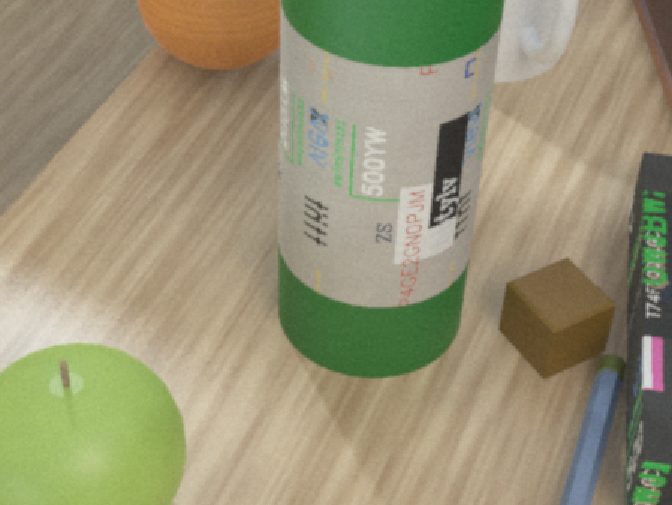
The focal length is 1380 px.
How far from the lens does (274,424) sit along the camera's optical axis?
20.67 inches

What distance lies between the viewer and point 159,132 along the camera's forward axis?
64.9 cm

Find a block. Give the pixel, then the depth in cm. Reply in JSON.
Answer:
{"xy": [556, 318], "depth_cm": 52.9}

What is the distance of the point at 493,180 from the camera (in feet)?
2.077

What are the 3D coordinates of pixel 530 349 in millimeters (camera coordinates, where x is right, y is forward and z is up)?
(77, 545, -39)

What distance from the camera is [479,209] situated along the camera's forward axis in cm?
61.8

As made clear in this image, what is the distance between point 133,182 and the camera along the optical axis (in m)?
0.623

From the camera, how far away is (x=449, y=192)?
48.7 cm

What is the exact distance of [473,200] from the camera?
1.664ft

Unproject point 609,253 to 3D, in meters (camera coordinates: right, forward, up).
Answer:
(0.120, 0.600, -0.001)

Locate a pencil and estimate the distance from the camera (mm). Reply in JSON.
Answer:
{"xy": [590, 450], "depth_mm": 508}

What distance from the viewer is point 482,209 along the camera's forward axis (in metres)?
0.618
